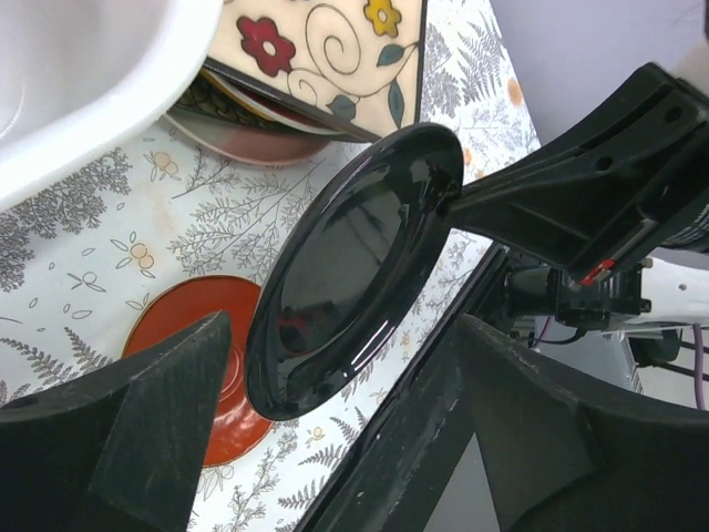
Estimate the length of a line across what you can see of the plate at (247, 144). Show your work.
Physical size ≈ 10.1 cm
Edge pixels: (177, 129), (311, 155)
Size in pixels = sqrt((311 - 177)^2 + (155 - 129)^2) = 136 px
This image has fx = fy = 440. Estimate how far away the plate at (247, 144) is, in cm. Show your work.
Depth = focal length * physical size / size in pixels = 440 * 10.1 / 136 = 32.7 cm
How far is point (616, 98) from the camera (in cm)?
22.0
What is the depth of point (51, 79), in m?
0.232
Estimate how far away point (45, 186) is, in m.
0.117
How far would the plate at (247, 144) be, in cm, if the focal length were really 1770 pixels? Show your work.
Depth = focal length * physical size / size in pixels = 1770 * 10.1 / 136 = 131.4 cm
